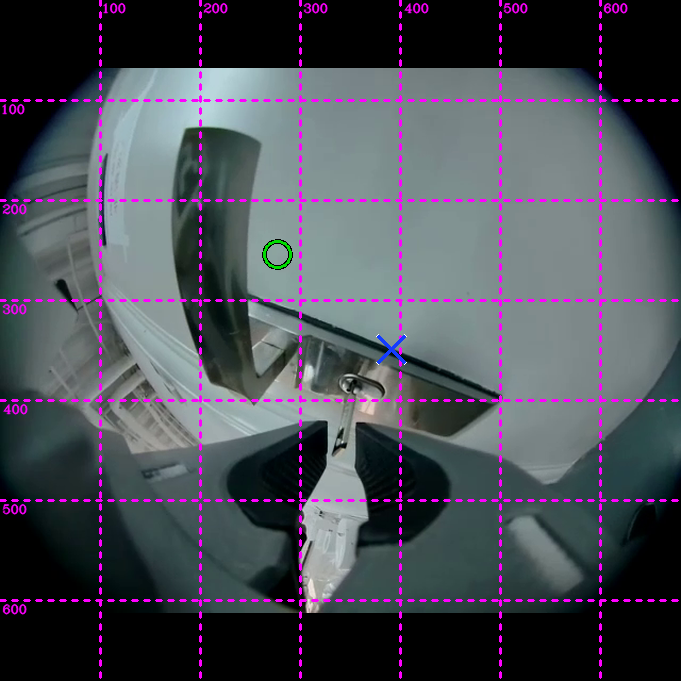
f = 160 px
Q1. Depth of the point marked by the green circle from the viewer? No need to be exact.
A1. 9 cm

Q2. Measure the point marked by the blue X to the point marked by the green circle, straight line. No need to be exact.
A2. 9 cm

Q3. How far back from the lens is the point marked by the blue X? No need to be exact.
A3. 10 cm

